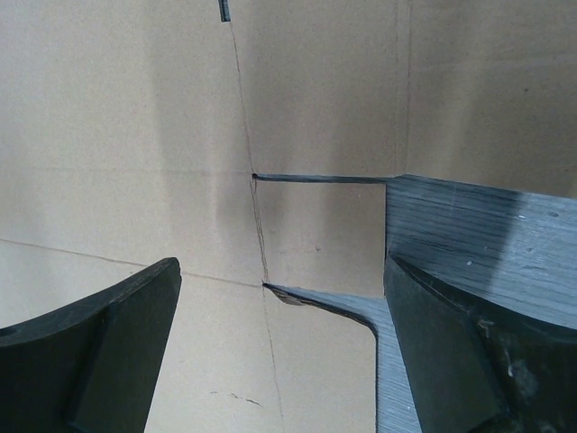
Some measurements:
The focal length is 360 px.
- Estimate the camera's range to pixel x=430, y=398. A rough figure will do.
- 10 cm
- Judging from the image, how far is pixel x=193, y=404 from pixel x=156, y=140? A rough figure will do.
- 20 cm
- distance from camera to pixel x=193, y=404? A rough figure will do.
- 26 cm
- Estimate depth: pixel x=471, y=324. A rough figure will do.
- 8 cm
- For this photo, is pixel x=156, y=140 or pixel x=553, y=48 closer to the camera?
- pixel x=553, y=48
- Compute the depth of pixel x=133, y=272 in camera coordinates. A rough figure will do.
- 22 cm
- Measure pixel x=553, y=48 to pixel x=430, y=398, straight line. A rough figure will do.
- 11 cm
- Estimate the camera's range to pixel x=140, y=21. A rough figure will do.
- 15 cm
